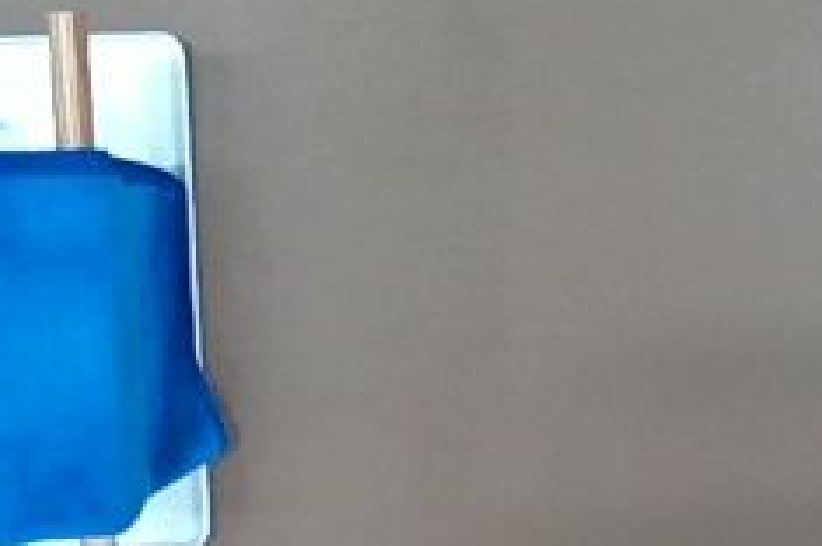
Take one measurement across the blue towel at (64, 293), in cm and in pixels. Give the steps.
Actual size ≈ 14.7 cm
Opposite edges: (49, 152), (91, 535)
Apparent size = √((91 − 49)² + (535 − 152)²) = 385 px
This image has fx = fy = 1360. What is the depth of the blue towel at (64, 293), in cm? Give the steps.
Depth = focal length × actual size ÷ apparent size = 1360 × 14.7 ÷ 385 = 51.9 cm
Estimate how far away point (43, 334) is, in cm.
50.5
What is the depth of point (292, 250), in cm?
63.8
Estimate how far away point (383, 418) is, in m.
0.651
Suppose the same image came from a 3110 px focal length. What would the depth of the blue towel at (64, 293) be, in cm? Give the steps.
Depth = focal length × actual size ÷ apparent size = 3110 × 14.7 ÷ 385 = 118.7 cm
